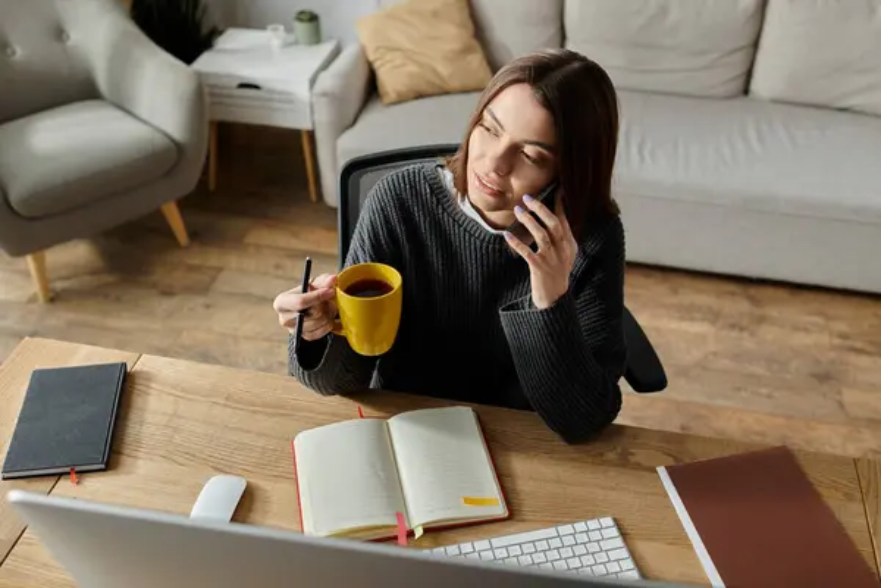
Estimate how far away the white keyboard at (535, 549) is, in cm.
102.7
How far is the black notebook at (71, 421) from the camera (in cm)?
114.8
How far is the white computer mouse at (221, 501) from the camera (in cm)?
106.2
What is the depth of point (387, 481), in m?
1.090
